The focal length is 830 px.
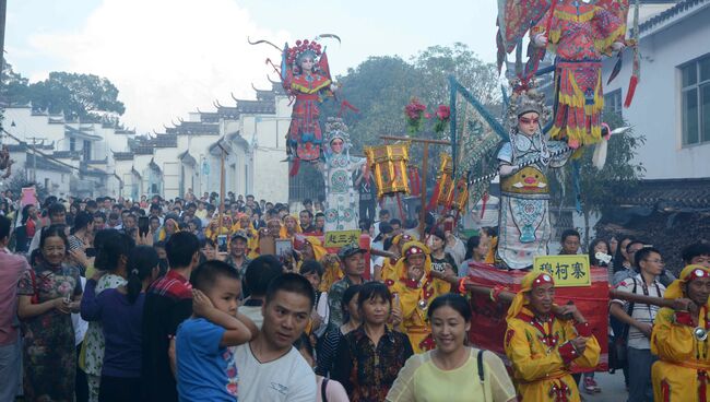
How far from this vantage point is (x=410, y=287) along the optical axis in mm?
6719

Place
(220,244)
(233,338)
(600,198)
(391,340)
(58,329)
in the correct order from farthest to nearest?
1. (600,198)
2. (220,244)
3. (58,329)
4. (391,340)
5. (233,338)

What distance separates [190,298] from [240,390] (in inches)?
42.1

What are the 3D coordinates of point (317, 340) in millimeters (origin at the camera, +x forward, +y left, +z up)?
(5711, 261, -964)

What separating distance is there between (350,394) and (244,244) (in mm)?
3660

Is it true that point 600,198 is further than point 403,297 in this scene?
Yes

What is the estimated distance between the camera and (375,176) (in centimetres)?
1188

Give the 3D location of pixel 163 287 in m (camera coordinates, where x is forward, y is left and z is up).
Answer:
(4.48, 1.04, -0.47)

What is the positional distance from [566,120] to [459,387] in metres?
4.65

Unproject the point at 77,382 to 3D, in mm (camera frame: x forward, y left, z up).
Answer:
(6082, 2048, -1340)

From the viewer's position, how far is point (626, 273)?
25.4 ft

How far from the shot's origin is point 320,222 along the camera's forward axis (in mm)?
13328

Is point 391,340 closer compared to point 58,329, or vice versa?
point 391,340

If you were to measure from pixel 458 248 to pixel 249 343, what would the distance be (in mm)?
6577

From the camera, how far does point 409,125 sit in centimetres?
1058

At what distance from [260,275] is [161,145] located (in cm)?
3869

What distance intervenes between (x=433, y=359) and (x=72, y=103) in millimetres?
67570

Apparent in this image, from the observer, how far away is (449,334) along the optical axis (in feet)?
13.4

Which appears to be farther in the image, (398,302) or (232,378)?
(398,302)

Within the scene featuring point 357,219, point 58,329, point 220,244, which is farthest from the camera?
point 357,219

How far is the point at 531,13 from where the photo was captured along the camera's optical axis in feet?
27.3

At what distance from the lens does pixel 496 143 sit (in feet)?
27.0

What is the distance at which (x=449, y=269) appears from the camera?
767 cm
